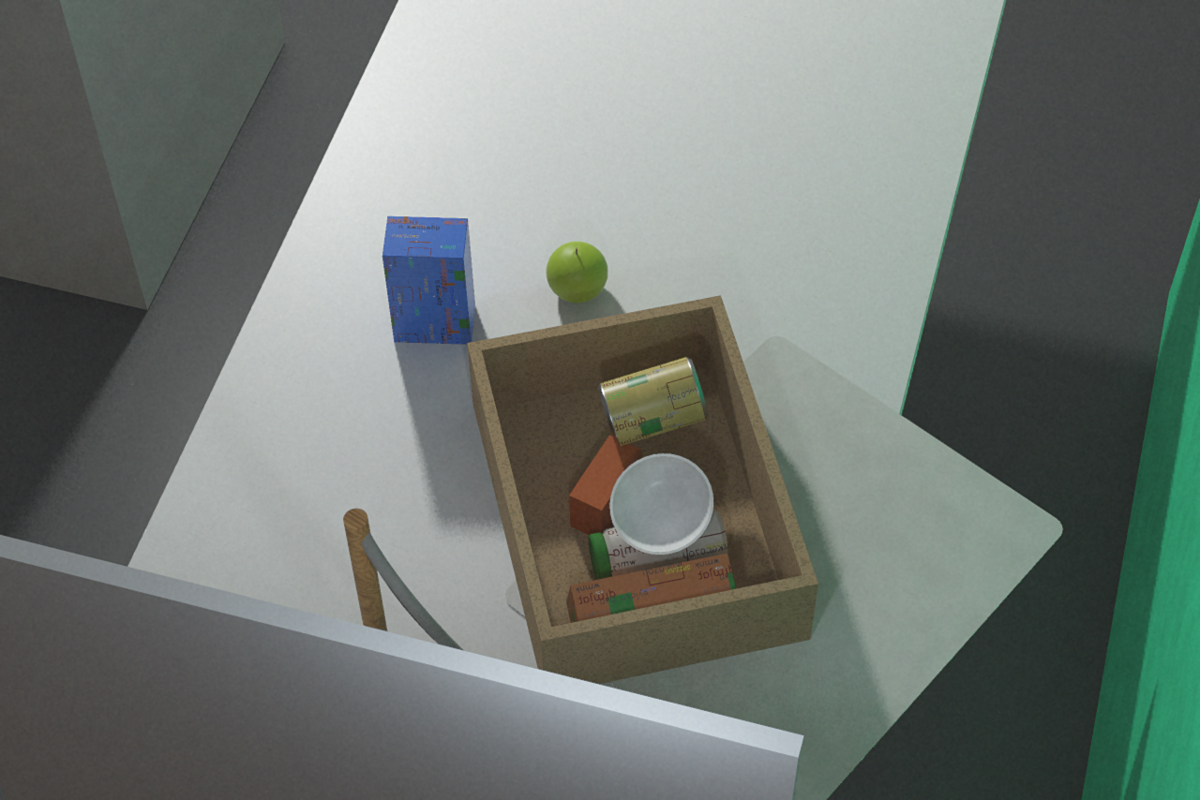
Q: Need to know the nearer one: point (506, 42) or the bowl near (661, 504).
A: The bowl near (661, 504).
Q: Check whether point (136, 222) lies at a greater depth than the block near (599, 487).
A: Yep.
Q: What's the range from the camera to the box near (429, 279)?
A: 8 feet.
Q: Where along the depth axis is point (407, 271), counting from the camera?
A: 8 feet.
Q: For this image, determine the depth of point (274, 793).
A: 7 feet.
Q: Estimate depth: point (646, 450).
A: 8 feet.
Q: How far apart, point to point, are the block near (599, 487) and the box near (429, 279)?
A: 1 foot.
